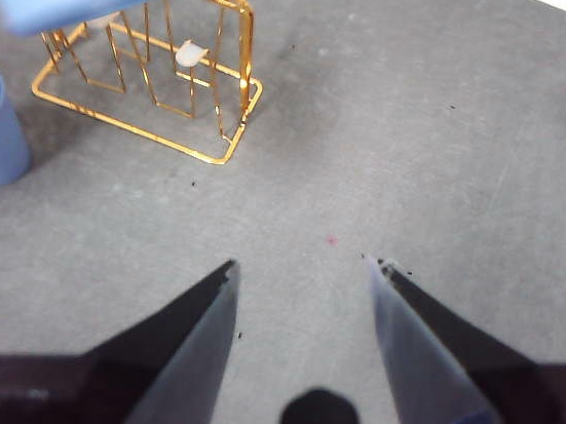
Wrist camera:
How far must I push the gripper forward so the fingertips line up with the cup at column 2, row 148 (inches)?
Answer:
10.8 in
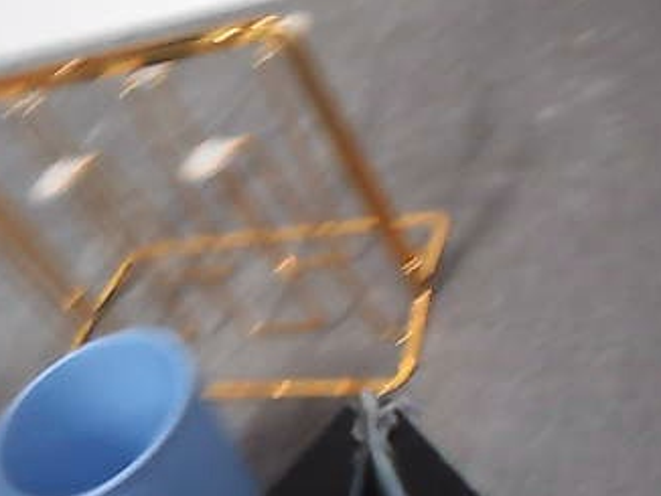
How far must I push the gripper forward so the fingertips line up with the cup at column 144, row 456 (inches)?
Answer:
6.1 in
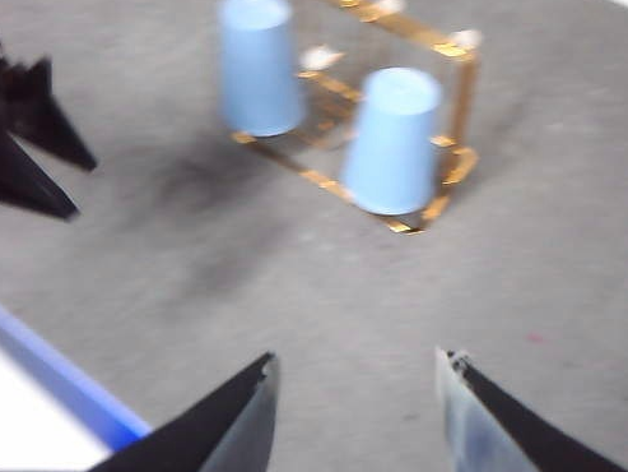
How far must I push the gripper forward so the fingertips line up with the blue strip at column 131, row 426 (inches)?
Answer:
10.0 in
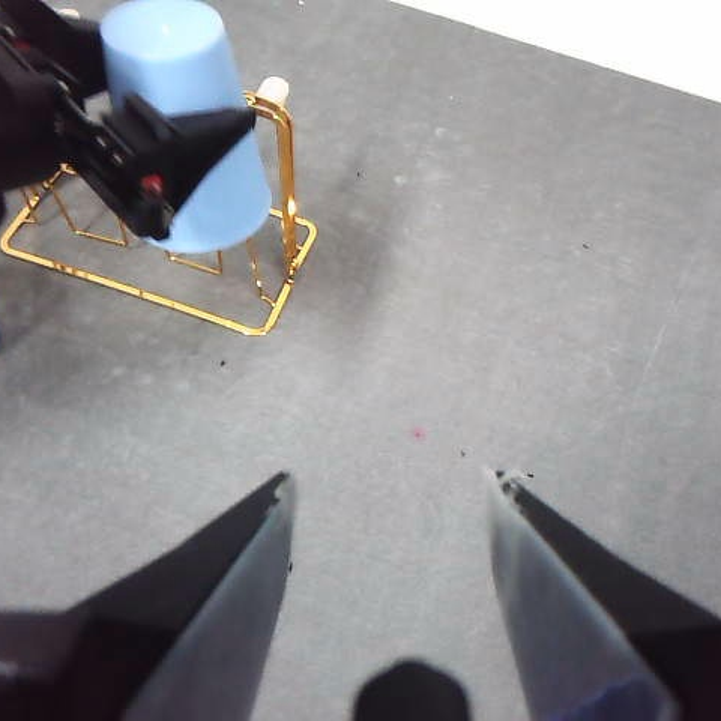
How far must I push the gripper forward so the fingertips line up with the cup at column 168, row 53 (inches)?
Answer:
8.8 in
